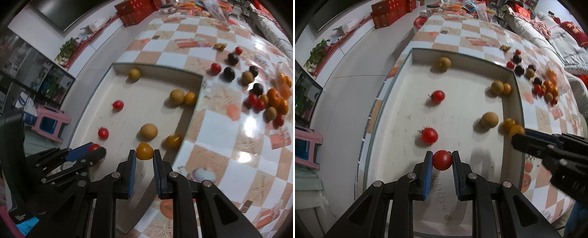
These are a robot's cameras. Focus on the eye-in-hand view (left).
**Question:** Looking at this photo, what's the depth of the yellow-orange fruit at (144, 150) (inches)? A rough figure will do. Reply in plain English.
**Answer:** From the viewpoint of this photo, the yellow-orange fruit at (144, 150) is 5 in away.

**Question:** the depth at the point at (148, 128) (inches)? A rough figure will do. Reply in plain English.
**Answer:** From the viewpoint of this photo, the point at (148, 128) is 6 in away.

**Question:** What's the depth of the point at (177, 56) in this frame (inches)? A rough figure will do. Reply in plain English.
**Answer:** The distance between the camera and the point at (177, 56) comes out to 9 in.

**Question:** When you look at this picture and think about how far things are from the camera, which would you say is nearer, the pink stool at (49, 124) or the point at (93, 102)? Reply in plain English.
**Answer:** Comparing how far the pink stool at (49, 124) and the point at (93, 102) are from the camera, the nearer is the point at (93, 102).

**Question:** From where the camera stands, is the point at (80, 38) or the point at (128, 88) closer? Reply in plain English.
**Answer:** Depth-wise, of the point at (80, 38) and the point at (128, 88), the nearer is the point at (128, 88).

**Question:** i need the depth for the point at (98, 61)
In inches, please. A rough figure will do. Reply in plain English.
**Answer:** The distance from the camera to the point at (98, 61) is 53 in.

